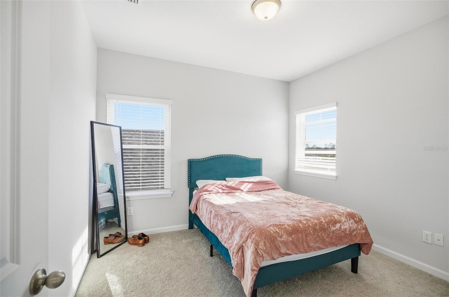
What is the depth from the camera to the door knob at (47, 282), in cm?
61.5
